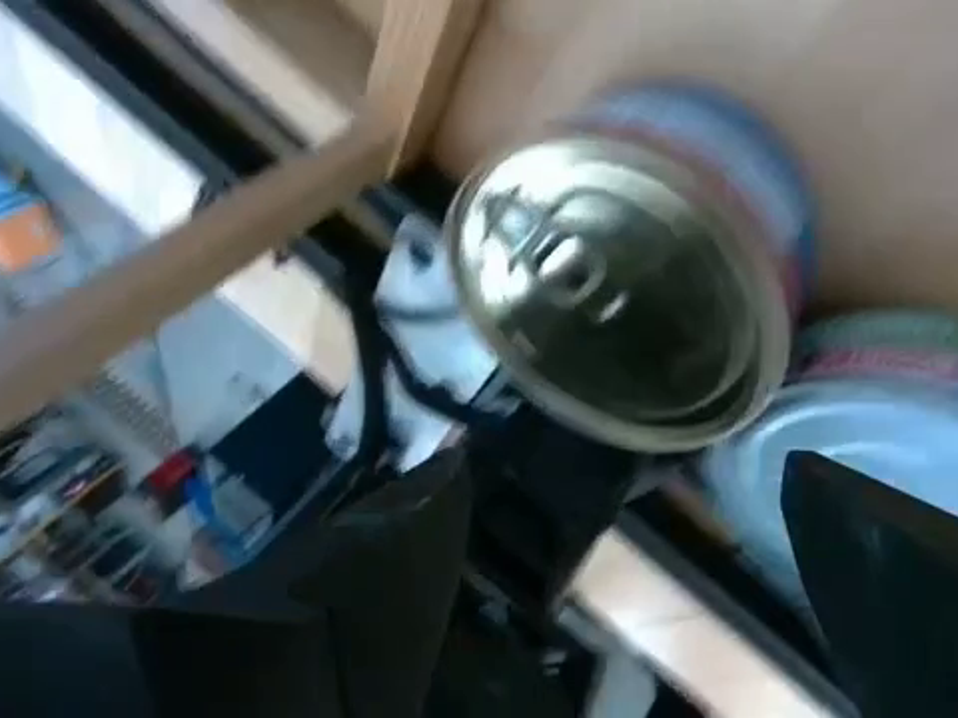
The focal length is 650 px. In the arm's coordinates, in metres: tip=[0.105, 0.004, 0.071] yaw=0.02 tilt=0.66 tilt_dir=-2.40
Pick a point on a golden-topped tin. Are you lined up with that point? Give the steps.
Golden-topped tin: at (617, 290)
Spot straight below the gripper: (697, 335)
Gap right in the picture ≈ -0.019 m
Gap up in the picture ≈ 0.004 m
Picture right, in the arm's axes = (cos(yaw), sin(yaw)) = (cos(0.02), sin(0.02)) = (1.000, 0.020)
Picture up, in the arm's axes = (-sin(yaw), cos(yaw)) = (-0.020, 1.000)
Move = gap right · picture right + gap up · picture up = -0.019 · (1.000, 0.020) + 0.004 · (-0.020, 1.000) = (-0.019, 0.004) m
New position = tip + move = (0.105, 0.004) + (-0.019, 0.004) = (0.086, 0.008) m
Distance to move = √((-0.019)² + 0.004²) = 0.019 m
Lined up (within 0.02 m)? 0.019 < 0.02, so yes
